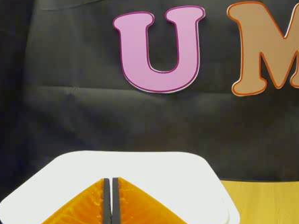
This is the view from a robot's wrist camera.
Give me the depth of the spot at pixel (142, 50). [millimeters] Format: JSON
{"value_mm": 675}

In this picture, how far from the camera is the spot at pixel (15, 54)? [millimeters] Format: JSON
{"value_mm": 707}

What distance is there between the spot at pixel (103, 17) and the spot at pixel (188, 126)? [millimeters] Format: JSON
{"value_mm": 532}

